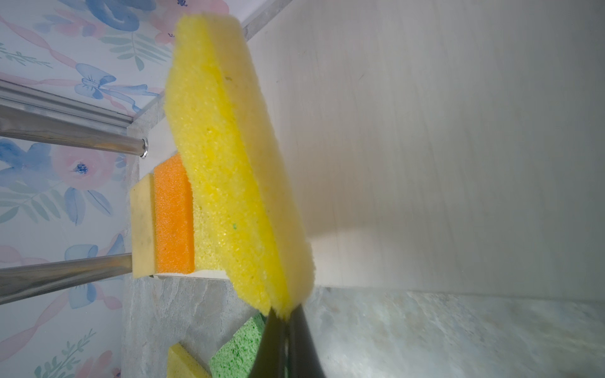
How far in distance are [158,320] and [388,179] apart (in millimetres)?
498

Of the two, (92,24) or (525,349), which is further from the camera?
(92,24)

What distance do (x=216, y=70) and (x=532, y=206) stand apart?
13.1cm

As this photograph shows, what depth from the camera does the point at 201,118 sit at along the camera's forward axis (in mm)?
85

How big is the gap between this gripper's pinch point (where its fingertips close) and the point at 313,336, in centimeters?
14.7

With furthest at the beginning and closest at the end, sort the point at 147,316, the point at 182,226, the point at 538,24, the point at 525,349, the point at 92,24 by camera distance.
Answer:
the point at 147,316 > the point at 92,24 > the point at 182,226 > the point at 525,349 > the point at 538,24

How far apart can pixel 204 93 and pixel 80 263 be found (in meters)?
0.301

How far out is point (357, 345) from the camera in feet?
0.604

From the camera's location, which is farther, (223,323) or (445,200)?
(223,323)

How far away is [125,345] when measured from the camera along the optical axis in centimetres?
51.7

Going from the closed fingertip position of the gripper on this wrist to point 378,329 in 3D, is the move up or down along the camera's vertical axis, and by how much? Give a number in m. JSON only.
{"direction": "down", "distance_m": 0.058}

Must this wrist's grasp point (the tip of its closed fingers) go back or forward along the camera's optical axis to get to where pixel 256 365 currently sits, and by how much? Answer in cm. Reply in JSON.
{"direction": "back", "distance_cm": 3.4}

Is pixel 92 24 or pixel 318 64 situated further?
pixel 92 24

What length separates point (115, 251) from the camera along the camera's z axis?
0.586m

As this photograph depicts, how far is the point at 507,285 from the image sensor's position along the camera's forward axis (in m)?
0.087

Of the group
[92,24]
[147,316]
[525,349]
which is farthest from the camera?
[147,316]

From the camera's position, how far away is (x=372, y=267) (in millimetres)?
119

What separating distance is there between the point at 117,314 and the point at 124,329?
0.248 feet

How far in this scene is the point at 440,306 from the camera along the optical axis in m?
0.151

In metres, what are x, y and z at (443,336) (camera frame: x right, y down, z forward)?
(0.111, 0.097, 0.149)

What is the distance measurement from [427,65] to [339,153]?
0.197ft

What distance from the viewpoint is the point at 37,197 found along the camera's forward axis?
487 mm

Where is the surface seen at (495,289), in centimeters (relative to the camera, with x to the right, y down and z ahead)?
(8.8, 4.0, 8.9)

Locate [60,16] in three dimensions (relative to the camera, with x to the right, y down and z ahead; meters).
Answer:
(-0.335, -0.241, 0.314)

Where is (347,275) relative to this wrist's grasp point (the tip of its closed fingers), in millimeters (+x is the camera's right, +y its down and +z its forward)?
(37, -2, 33)

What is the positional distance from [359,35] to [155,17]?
34.7 centimetres

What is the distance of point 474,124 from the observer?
9.6cm
